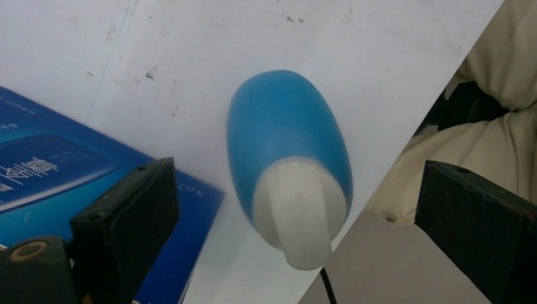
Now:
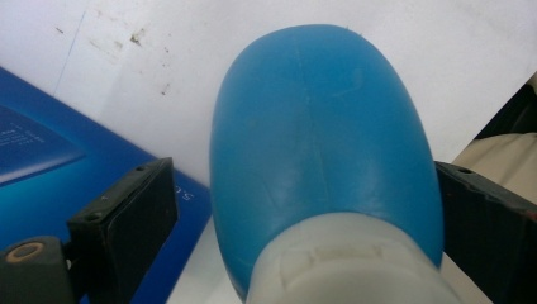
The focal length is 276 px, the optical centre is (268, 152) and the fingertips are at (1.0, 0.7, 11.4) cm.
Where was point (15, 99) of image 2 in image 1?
[62, 129]
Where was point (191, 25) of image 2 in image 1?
[193, 62]
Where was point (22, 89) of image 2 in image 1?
[63, 121]
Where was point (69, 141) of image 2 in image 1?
[107, 157]
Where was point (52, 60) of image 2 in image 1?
[84, 97]
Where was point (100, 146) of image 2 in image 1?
[130, 159]
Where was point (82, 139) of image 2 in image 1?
[116, 155]
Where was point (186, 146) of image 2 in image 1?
[195, 154]
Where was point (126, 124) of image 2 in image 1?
[146, 142]
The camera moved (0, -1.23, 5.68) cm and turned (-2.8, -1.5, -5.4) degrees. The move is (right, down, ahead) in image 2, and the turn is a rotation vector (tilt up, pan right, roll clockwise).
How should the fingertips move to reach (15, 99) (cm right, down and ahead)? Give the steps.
Match in image 1: (62, 129)
Lens distortion: small
Without the rotation = (62, 129) rotated by (2.8, 1.5, 5.4) degrees = (75, 97)
Shift in x = 75 - 15 = 60 px
Pixels from centre = 75 - 268 = -193 px
Depth = (focal length × move right - pixels from centre × move ahead) / shift = (276 × 0 - (-193) × 5.68) / 60 = (0 - (-1096.24)) / 60 = 1096.24 / 60 = 18.3 cm
Right of the camera ≈ -17.0 cm
Down from the camera ≈ -3.6 cm
From the fingertips = (right, down, depth) - fingertips = (-17.0, -3.6, 18.3) - (1.0, 0.7, 11.4) = (-18.0, -4.3, 6.9) cm
Would closing now pinch that exact spot? no
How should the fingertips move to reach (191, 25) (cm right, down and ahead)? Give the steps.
Match in image 1: (193, 62)
Lens distortion: small
Without the rotation = (193, 62) rotated by (2.8, 1.5, 5.4) degrees = (209, 41)
Shift in x = 209 - 191 = 18 px
Pixels from centre = 209 - 268 = -59 px
Depth = (focal length × move right - pixels from centre × move ahead) / shift = (276 × 0 - (-59) × 5.68) / 18 = (0 - (-335.12)) / 18 = 335.12 / 18 = 18.6 cm
Right of the camera = (x - centre x) × depth / focal length = (191 - 268) × 18.6 / 276 = -5.2 cm
Down from the camera = (y - centre y) × depth / focal length = (25 - 152) × 18.6 / 276 = -8.6 cm
From the fingertips = (right, down, depth) - fingertips = (-5.2, -8.6, 18.6) - (1.0, 0.7, 11.4) = (-6.2, -9.3, 7.2) cm
Would closing now pinch that exact spot? no
